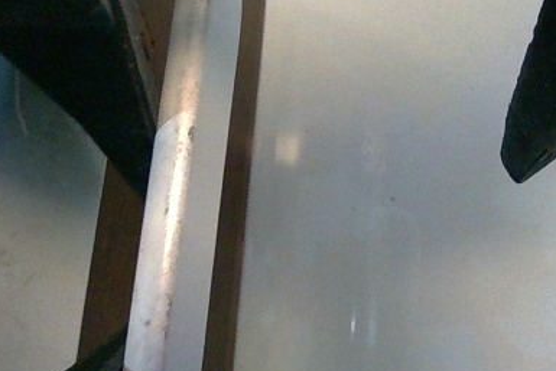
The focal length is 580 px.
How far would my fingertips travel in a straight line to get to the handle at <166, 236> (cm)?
I'd put it at 4.2 centimeters.
